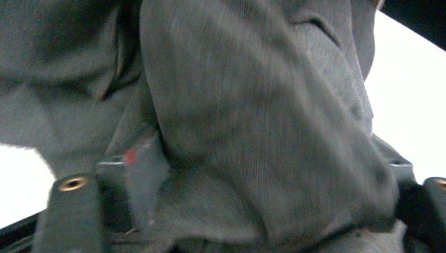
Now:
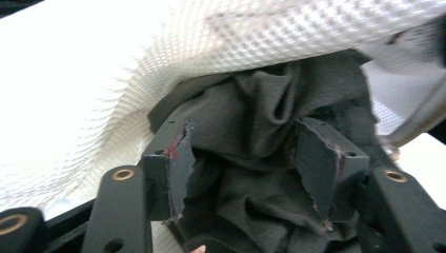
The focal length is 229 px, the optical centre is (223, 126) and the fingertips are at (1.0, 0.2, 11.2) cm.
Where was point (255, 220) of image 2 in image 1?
[79, 100]
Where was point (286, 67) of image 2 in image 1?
out of view
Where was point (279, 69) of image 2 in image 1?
out of view
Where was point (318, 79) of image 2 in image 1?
out of view
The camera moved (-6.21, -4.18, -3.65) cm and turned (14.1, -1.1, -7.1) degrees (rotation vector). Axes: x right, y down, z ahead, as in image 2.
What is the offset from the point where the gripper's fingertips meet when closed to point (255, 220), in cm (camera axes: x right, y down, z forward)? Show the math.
Match in image 1: (79, 100)
Lens distortion: small
Without the rotation = (79, 100) rotated by (-14.1, 1.1, 7.1) degrees = (87, 139)
Disparity in x = 87 - 255 = -168 px
Pixels from centre = 87 - 223 = -136 px
Depth = (focal length × move right - pixels from centre × move ahead) / disparity = (229 × (-6.21) - (-136) × (-3.65)) / (-168) = (-1422.09 - 496.4) / (-168) = -1918.49 / (-168) = 11.4 cm
Right of the camera = (x - centre x) × depth / focal length = (255 - 223) × 11.4 / 229 = 1.6 cm
Down from the camera = (y - centre y) × depth / focal length = (220 - 126) × 11.4 / 229 = 4.7 cm
Offset = (right, down, depth) - fingertips = (1.6, 4.7, 11.4) - (1.0, 0.2, 11.2) = (0.6, 4.5, 0.2) cm
Would the fingertips close on that exact spot? no
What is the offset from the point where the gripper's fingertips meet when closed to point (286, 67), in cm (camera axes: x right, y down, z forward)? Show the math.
Match in image 1: out of view, so can't triangulate
Depth ≈ 10.2 cm
Right of the camera = (x - centre x) × depth / focal length = (286 - 223) × 10.2 / 229 = 2.8 cm
Down from the camera = (y - centre y) × depth / focal length = (67 - 126) × 10.2 / 229 = -2.6 cm
Offset = (right, down, depth) - fingertips = (2.8, -2.6, 10.2) - (1.0, 0.2, 11.2) = (1.8, -2.8, -1.0) cm
Would the fingertips close on that exact spot? no
